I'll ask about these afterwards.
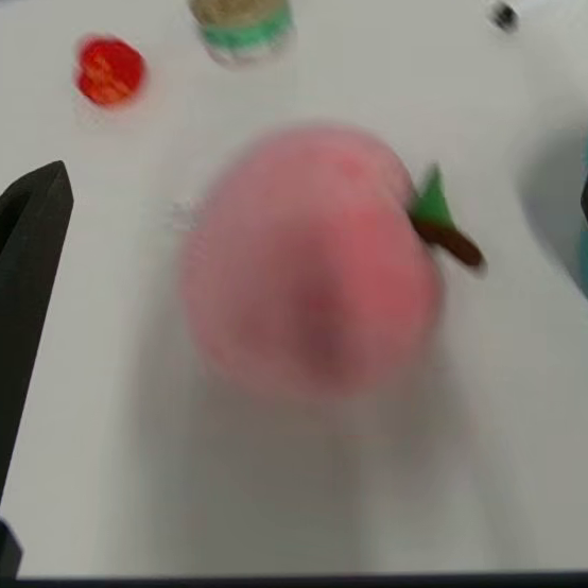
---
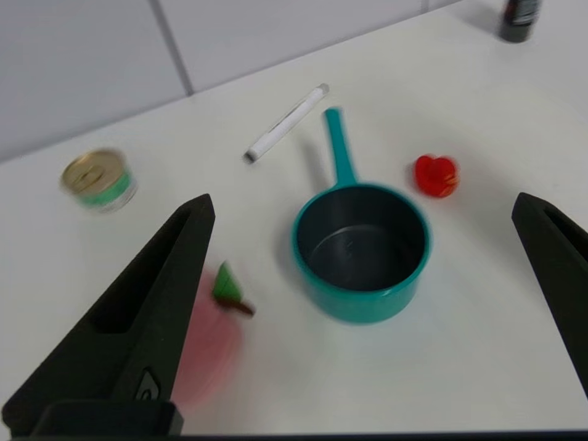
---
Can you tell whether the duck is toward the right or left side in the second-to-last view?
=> left
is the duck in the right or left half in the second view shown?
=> right
